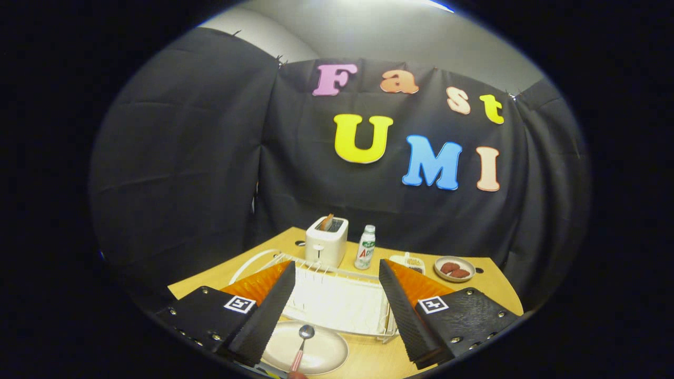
Say the depth of the white toaster @ x=326, y=242. Give it in inches. Tell me briefly. -> Roughly 20.0 inches.
Say the depth of the small container @ x=408, y=261. Give it in inches. Tell me briefly. -> Roughly 24.8 inches.
Say the depth of the small white bottle @ x=365, y=247. Give it in inches. Tell me briefly. -> Roughly 21.7 inches.
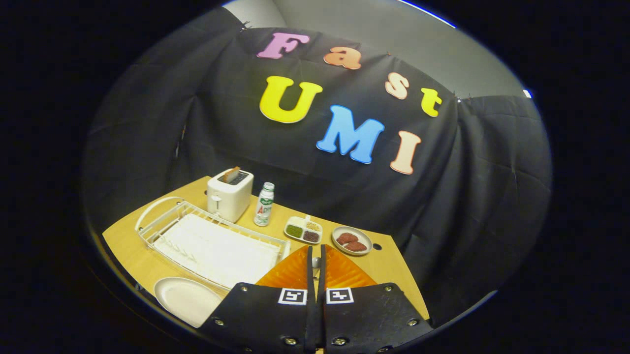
Say the depth of the small bottle @ x=264, y=204. Give it in inches. Tell me briefly. -> Roughly 20.8 inches.
Say the depth of the small dish @ x=351, y=241. Give it in inches. Tell me briefly. -> Roughly 25.8 inches.
Say the depth of the point at x=388, y=291. Give it in inches. Tell me briefly. -> Roughly 2.4 inches.
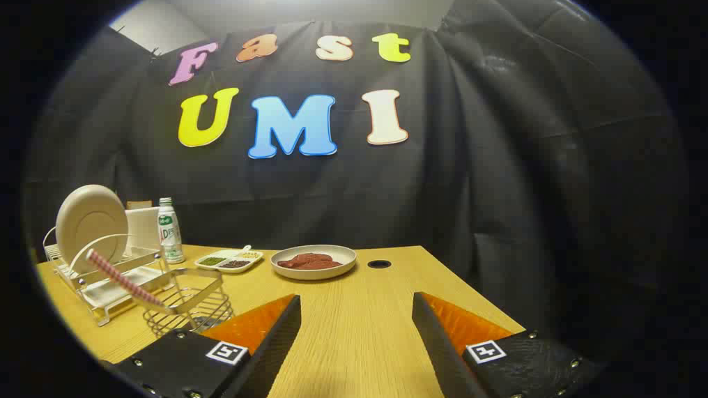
Say the depth of the small bottle @ x=169, y=231. Give it in inches. Tell me briefly. -> Roughly 17.5 inches.
Say the depth of the point at x=412, y=217. Give it in inches. Tell me briefly. -> Roughly 32.2 inches.
Say the depth of the wooden table @ x=355, y=353. Give it in inches. Tell me briefly. -> Roughly 7.0 inches.
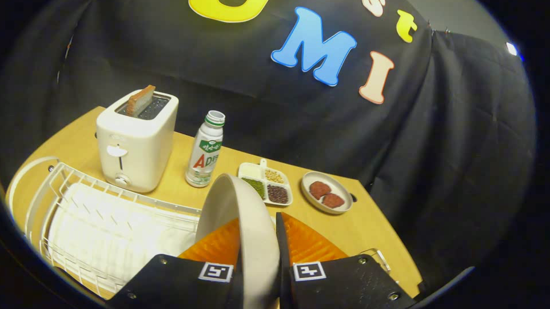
Say the depth of the white toaster @ x=135, y=143. Give it in inches. Tell me briefly. -> Roughly 8.9 inches.
Say the depth of the wooden table @ x=364, y=232. Give it in inches. Tell me briefly. -> Roughly 19.6 inches.
Say the depth of the point at x=371, y=142. Give it in inches. Tell me briefly. -> Roughly 37.1 inches.
